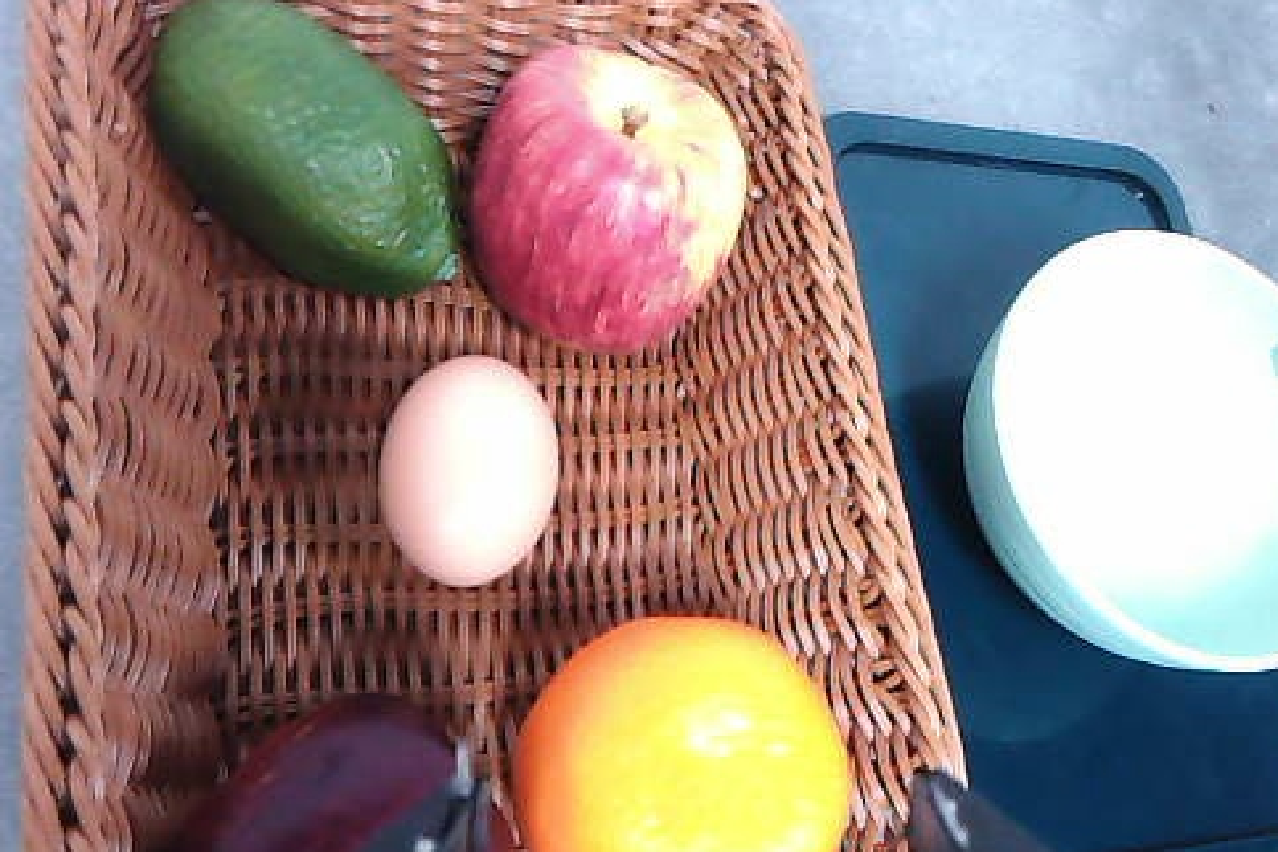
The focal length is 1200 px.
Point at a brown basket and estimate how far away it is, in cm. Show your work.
Location: (215, 578)
Edges: (30, 520), (906, 525)
Apparent size = √((906 - 30)² + (525 - 520)²) = 876 px
Real size ≈ 19.7 cm
Distance = focal length × real size / apparent size = 1200 × 19.7 / 876 = 27.0 cm
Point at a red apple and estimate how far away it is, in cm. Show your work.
Location: (609, 173)
Edges: (537, 328), (666, 70)
Apparent size = √((666 - 537)² + (328 - 70)²) = 288 px
Real size ≈ 7.5 cm
Distance = focal length × real size / apparent size = 1200 × 7.5 / 288 = 31.2 cm
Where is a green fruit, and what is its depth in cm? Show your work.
Location: (297, 141)
Edges: (235, 231), (379, 69)
Apparent size = √((379 - 235)² + (231 - 69)²) = 217 px
Real size ≈ 5.5 cm
Distance = focal length × real size / apparent size = 1200 × 5.5 / 217 = 30.4 cm
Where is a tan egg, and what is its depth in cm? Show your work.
Location: (469, 472)
Edges: (468, 358), (468, 586)
Apparent size = 586 - 358 = 228 px
Real size ≈ 5.7 cm
Distance = focal length × real size / apparent size = 1200 × 5.7 / 228 = 30.0 cm
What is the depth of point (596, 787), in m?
0.256
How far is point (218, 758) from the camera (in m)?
0.281
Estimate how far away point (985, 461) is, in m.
0.351
